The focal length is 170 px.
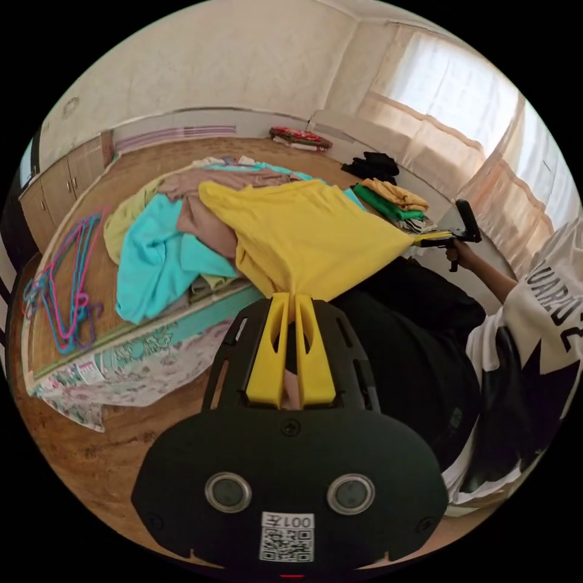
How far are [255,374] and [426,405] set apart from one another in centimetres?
20.8

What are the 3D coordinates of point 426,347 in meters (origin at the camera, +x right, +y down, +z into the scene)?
(0.184, 0.071, 0.192)

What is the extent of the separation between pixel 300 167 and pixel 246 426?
126.1 cm

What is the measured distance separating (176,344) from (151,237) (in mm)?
206

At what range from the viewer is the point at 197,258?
23.9 centimetres

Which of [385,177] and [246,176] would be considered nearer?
[246,176]

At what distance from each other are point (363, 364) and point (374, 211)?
3.043 ft

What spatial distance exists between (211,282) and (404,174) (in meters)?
1.899

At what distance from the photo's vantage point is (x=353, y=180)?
3.583 feet

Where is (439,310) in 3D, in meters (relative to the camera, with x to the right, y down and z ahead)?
(0.330, 0.033, 0.308)

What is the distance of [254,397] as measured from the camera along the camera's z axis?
0.199 ft

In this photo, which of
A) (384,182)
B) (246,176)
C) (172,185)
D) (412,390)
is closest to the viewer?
(412,390)

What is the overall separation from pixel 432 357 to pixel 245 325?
0.786 ft

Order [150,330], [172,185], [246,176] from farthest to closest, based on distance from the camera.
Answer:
1. [246,176]
2. [172,185]
3. [150,330]

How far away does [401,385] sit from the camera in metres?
0.163

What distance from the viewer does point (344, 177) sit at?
1.085 meters

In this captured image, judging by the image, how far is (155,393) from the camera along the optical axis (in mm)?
332

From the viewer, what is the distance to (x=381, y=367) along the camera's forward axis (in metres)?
0.185

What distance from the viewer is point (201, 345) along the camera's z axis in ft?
1.052

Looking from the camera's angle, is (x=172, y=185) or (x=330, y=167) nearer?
(x=172, y=185)

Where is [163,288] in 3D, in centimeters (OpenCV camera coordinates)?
(-20.0, -1.2, 21.5)

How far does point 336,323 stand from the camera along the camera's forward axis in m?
0.095

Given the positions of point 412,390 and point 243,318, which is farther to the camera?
point 412,390
